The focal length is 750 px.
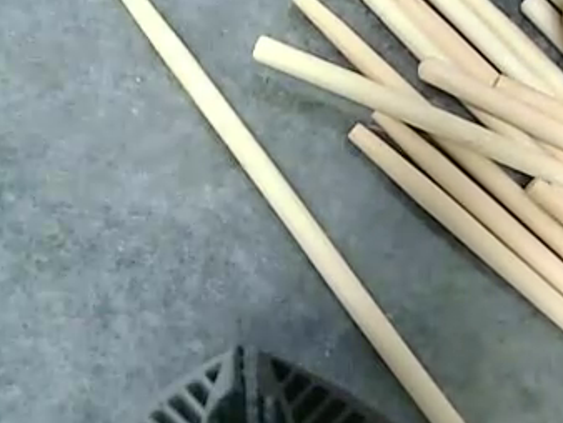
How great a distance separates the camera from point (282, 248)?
6.31 inches

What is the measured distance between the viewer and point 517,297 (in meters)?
0.165

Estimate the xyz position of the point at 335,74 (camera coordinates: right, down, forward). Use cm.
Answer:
(1.2, -3.0, 16.7)

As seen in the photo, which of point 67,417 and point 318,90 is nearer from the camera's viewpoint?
point 67,417

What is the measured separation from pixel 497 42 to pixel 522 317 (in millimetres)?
65

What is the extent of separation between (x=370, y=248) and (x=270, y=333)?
0.029 metres

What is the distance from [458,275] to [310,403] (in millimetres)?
67

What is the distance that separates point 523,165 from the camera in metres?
0.168

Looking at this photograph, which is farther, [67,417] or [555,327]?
[555,327]

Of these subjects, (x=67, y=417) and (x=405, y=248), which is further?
(x=405, y=248)

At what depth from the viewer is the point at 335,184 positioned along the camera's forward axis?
0.167 metres

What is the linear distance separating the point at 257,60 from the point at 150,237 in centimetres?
4.7

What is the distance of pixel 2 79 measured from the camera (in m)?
0.162

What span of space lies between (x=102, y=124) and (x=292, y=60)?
4.3cm

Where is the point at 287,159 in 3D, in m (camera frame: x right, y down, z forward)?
(0.001, -0.012, 0.167)

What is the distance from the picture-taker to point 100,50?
16.7 cm

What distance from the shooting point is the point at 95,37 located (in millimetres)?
168

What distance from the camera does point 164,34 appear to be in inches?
6.66

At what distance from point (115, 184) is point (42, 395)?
1.77 inches

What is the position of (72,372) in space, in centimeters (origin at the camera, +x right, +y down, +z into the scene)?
(-4.1, 3.1, 14.7)

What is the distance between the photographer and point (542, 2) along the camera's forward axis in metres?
0.181
